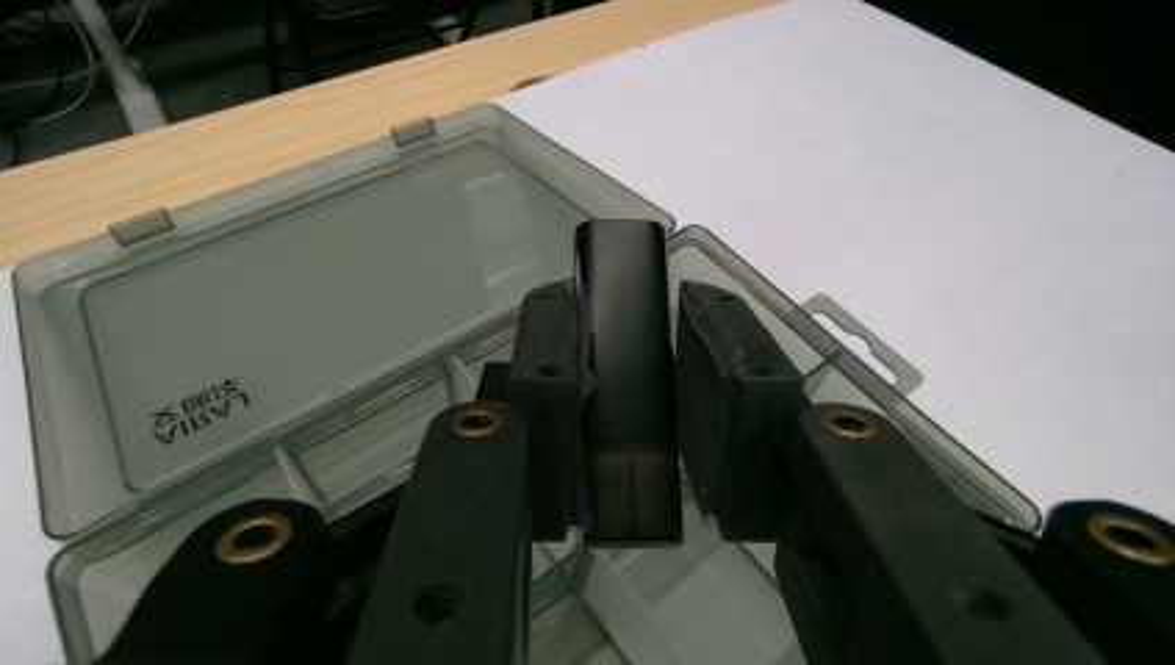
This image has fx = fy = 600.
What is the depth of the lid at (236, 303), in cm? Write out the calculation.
Actual size ≈ 20.0 cm
Edge pixels: (31, 409), (552, 143)
Size in pixels = √((552 − 31)² + (409 − 143)²) = 585 px
Distance = focal length × actual size / size in pixels = 600 × 20.0 / 585 = 20.5 cm
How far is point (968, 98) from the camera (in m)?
0.356
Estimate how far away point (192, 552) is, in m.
0.057
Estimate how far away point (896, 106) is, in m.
0.343
